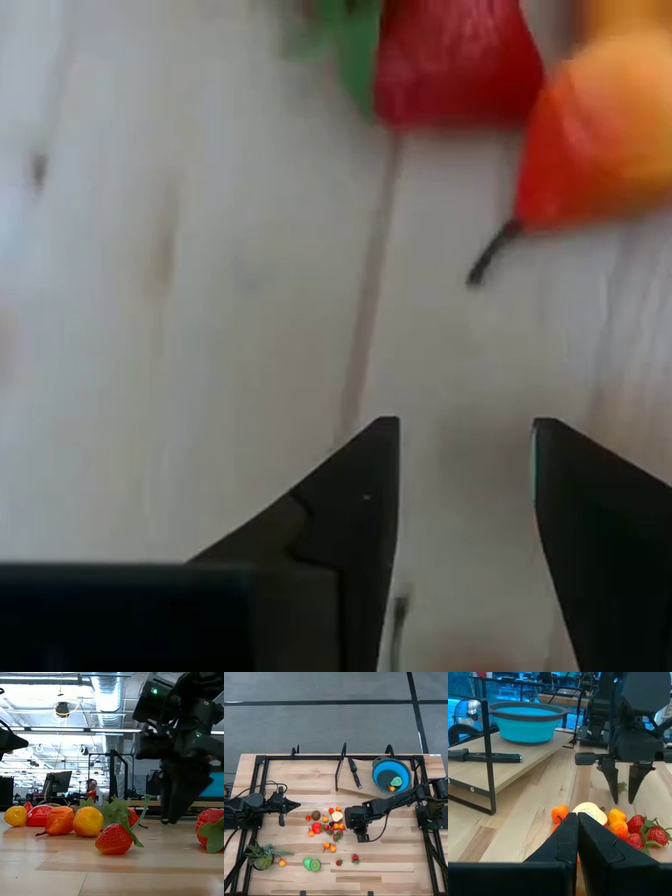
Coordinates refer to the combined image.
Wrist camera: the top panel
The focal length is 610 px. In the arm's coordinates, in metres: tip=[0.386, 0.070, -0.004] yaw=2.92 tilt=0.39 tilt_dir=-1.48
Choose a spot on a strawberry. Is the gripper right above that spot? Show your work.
Strawberry: pixel (446, 54)
Spot straight below the gripper: (470, 435)
Offset right in the image ≈ -0.003 m
Offset up in the image ≈ 0.062 m
Image right, in the arm's axes = (cos(yaw), sin(yaw)) = (cos(2.92), sin(2.92)) = (-0.976, 0.220)
Image up, in the arm's axes = (-sin(yaw), cos(yaw)) = (-0.220, -0.976)
Move = offset right · image right + offset up · image up = -0.003 · (-0.976, 0.220) + 0.062 · (-0.220, -0.976) = (-0.011, -0.061) m
Target = tip + move = (0.386, 0.070) + (-0.011, -0.061) = (0.375, 0.009) m
Length of the move = √((-0.011)² + (-0.061)²) = 0.062 m
Lined up (within 0.02 m)? 0.062 ≥ 0.02, so no
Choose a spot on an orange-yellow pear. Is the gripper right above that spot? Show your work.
Orange-yellow pear: pixel (622, 122)
Spot straight below the gripper: (470, 435)
Offset right in the image ≈ 0.023 m
Offset up in the image ≈ 0.050 m
Image right, in the arm's axes = (cos(yaw), sin(yaw)) = (cos(2.92), sin(2.92)) = (-0.976, 0.220)
Image up, in the arm's axes = (-sin(yaw), cos(yaw)) = (-0.220, -0.976)
Move = offset right · image right + offset up · image up = 0.023 · (-0.976, 0.220) + 0.050 · (-0.220, -0.976) = (-0.033, -0.044) m
Target = tip + move = (0.386, 0.070) + (-0.033, -0.044) = (0.353, 0.026) m
Length of the move = √((-0.033)² + (-0.044)²) = 0.055 m
Lined up (within 0.02 m)? 0.055 ≥ 0.02, so no
